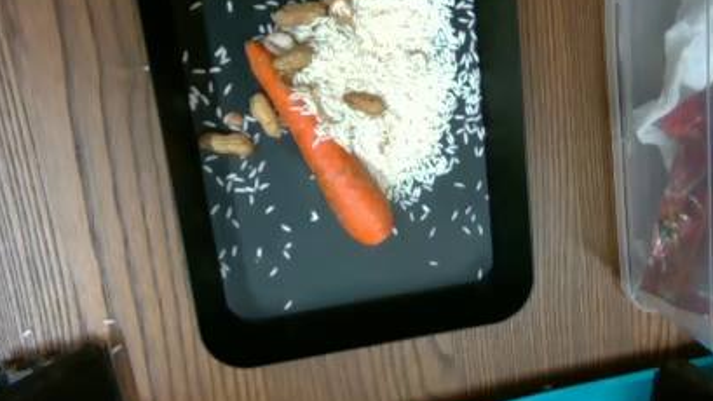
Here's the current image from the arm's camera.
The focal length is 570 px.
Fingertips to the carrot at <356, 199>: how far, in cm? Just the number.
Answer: 21.7
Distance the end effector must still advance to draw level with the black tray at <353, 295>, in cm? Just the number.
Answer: 20.9
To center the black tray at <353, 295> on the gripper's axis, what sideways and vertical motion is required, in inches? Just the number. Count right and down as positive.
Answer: (-0.7, 5.6)
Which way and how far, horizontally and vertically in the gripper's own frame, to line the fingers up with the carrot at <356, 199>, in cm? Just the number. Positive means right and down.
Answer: (-1.5, 7.4)
